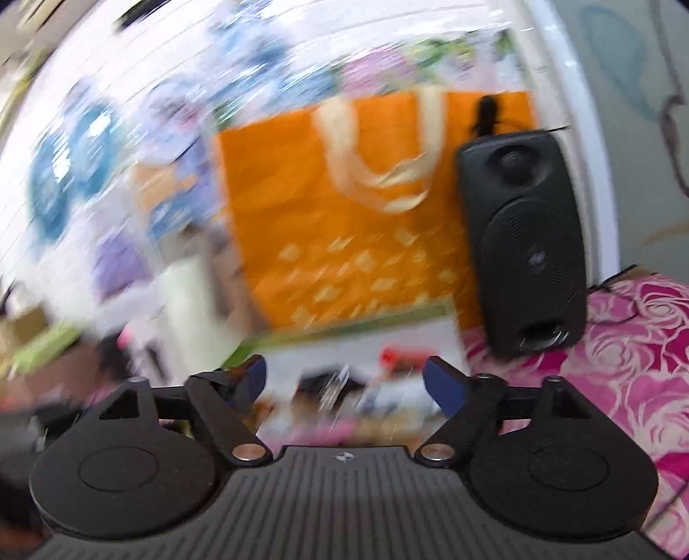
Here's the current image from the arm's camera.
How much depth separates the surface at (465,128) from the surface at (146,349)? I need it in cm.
11.7 centimeters
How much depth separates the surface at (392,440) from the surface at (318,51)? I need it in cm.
18.0 centimeters
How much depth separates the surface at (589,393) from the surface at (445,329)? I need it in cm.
14.2 centimeters
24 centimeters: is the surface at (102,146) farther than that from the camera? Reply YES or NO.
YES
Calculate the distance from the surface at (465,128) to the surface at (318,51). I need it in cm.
24.2 centimeters
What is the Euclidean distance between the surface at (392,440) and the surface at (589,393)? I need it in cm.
18.4 centimeters
